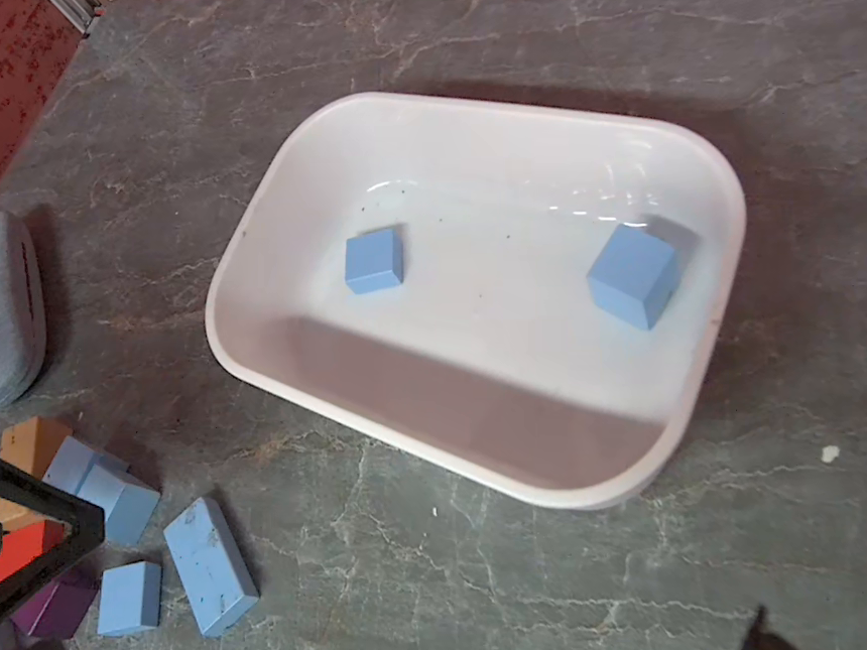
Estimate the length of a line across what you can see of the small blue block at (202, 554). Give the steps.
Physical size ≈ 6.3 cm
Edge pixels: (183, 512), (235, 623)
Size in pixels = √((235 − 183)² + (623 − 512)²) = 123 px
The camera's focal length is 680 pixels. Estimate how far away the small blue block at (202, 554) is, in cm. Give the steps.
Distance from the camera = focal length × physical size / size in pixels = 680 × 6.3 / 123 = 34.8 cm
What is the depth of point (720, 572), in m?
0.273
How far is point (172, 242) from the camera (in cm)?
49.4
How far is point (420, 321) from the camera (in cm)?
37.6
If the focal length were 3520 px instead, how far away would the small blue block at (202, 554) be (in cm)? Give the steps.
Distance from the camera = focal length × physical size / size in pixels = 3520 × 6.3 / 123 = 180.3 cm
